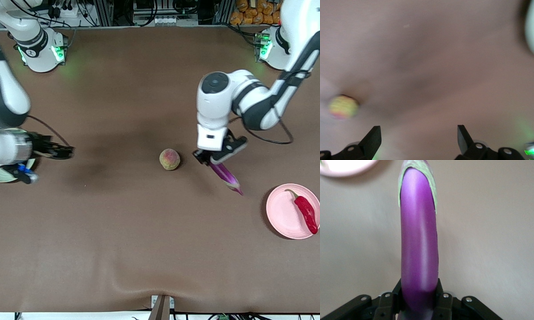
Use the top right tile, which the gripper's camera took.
Query: With respect to the gripper, is the peach @ x=342, y=106 located on the left or on the right?
Result: Left
Query: With 0.1 m more along my pointing direction, would I still be short of the peach @ x=342, y=106?
Result: Yes
